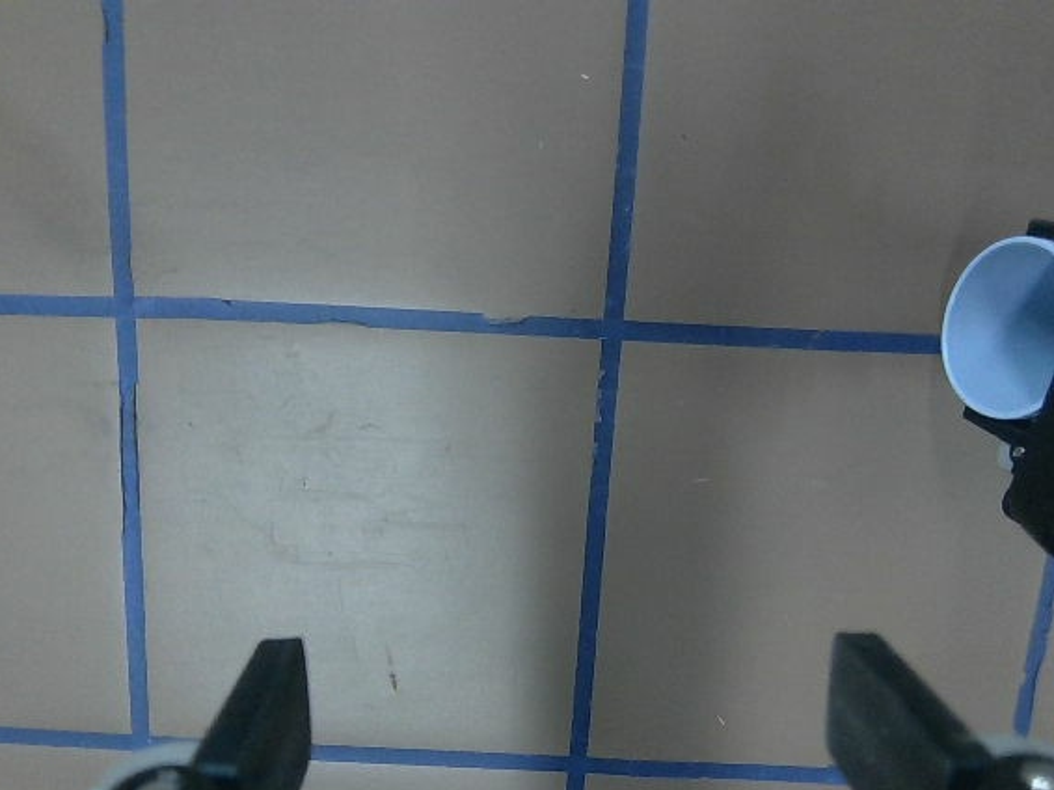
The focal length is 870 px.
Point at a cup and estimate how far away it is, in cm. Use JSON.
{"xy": [1013, 306], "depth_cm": 38.0}
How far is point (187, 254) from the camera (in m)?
0.42
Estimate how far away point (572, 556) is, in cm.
45.2
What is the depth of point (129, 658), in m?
0.47
